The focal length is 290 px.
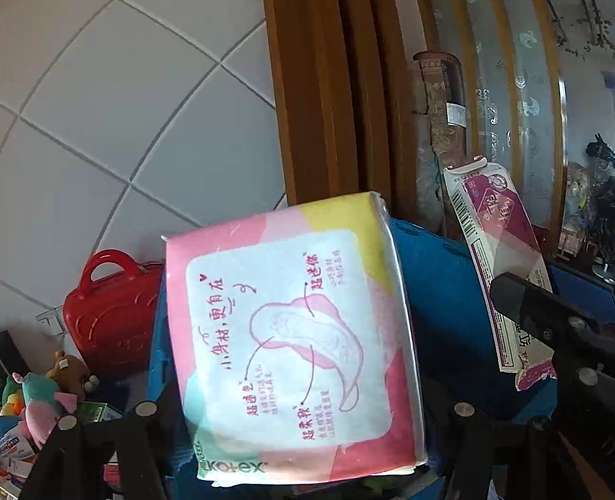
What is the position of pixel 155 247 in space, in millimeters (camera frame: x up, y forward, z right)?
(13, 730, -420)

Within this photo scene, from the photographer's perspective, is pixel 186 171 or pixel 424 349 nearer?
pixel 424 349

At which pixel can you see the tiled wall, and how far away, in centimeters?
(91,121), 54.2 centimeters

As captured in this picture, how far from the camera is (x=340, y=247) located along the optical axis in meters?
0.072

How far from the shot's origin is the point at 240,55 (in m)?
0.705

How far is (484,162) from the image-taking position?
0.126 m

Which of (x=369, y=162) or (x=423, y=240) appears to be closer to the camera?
(x=423, y=240)

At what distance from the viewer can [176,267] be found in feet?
0.245

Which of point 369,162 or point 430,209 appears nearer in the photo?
point 369,162

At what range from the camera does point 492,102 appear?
101.2 cm

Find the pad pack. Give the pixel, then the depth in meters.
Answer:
(290, 348), 0.066 meters

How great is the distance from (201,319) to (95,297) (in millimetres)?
627

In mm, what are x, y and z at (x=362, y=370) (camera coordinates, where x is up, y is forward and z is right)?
(-28, 64, 13)

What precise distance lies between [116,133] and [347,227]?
0.782 meters

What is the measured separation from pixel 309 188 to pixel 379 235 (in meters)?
0.772

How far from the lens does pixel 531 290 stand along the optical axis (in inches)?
3.50

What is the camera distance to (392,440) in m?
0.059

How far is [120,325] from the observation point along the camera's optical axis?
0.538 m

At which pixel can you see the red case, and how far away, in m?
(115, 315), 0.528 m
